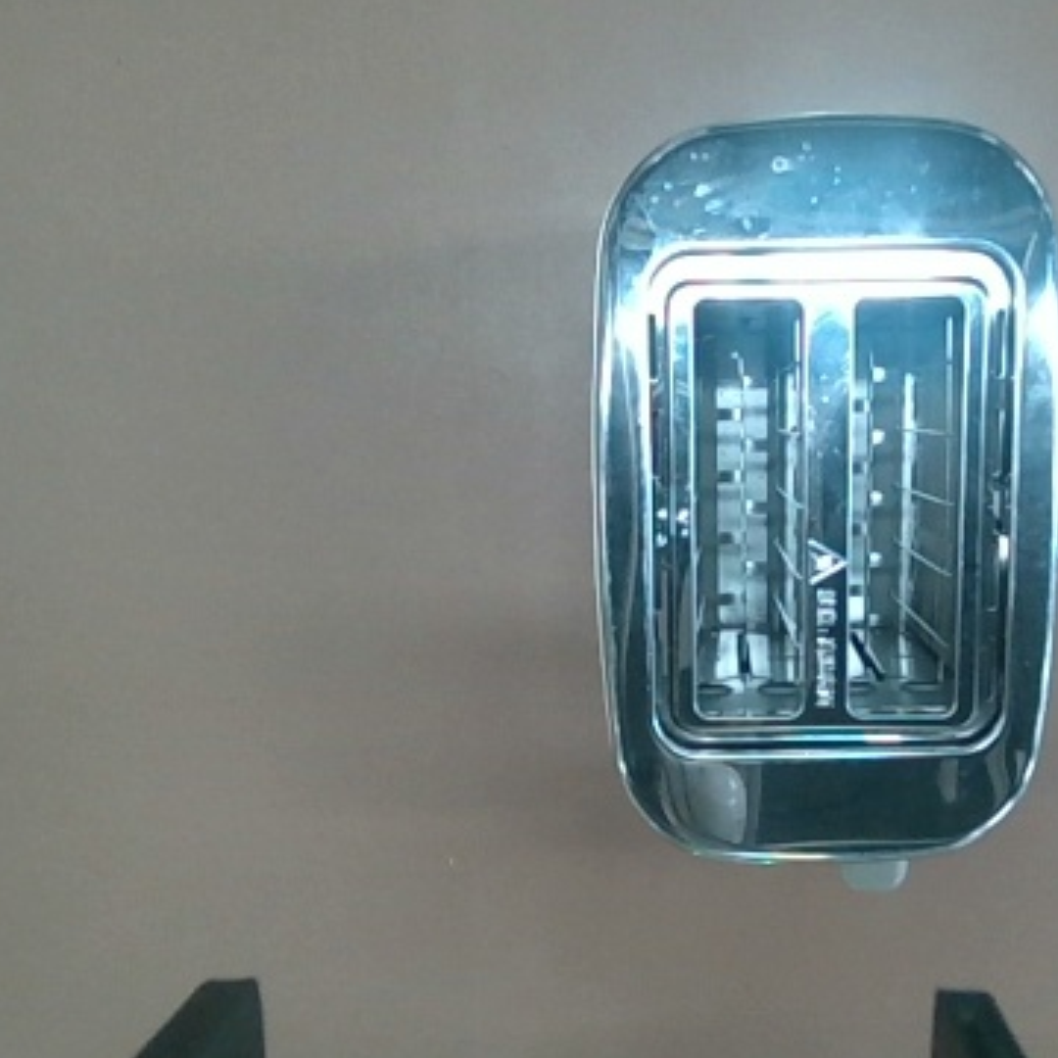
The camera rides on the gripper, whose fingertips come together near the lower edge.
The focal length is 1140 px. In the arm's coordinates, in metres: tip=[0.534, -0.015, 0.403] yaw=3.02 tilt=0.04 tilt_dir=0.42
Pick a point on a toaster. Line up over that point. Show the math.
Toaster: at (824, 542)
Going straight down, the gripper lands at: (667, 685)
Error right in the image ≈ 0.052 m
Error up in the image ≈ 0.049 m
Image right, in the arm's axes = (cos(yaw), sin(yaw)) = (cos(3.02), sin(3.02)) = (-0.993, 0.121)
Image up, in the arm's axes = (-sin(yaw), cos(yaw)) = (-0.121, -0.993)
Move = error right × image right + error up × image up = 0.052 × (-0.993, 0.121) + 0.049 × (-0.121, -0.993) = (-0.058, -0.042) m
New position = tip + move = (0.534, -0.015) + (-0.058, -0.042) = (0.476, -0.057) m
Length of the move = √((-0.058)² + (-0.042)²) = 0.072 m
Lined up to begin with (within 0.02 m)? 0.072 ≥ 0.02, so no
